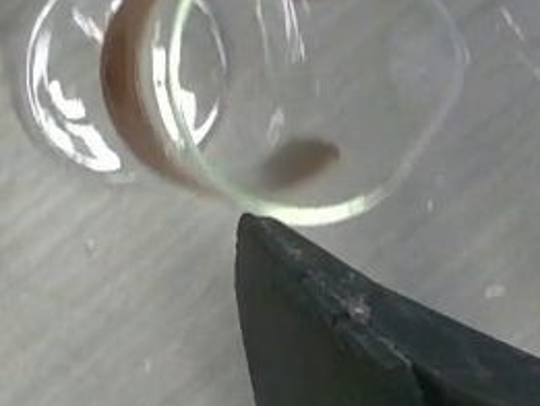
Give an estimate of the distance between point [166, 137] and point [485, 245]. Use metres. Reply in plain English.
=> About 0.227 m apart.
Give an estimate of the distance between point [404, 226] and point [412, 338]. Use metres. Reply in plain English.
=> About 0.303 m apart.
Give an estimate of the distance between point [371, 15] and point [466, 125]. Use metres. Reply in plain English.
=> About 0.065 m apart.
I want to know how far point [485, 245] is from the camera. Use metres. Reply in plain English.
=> That's 0.418 m.
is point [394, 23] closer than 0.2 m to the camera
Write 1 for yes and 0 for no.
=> 0
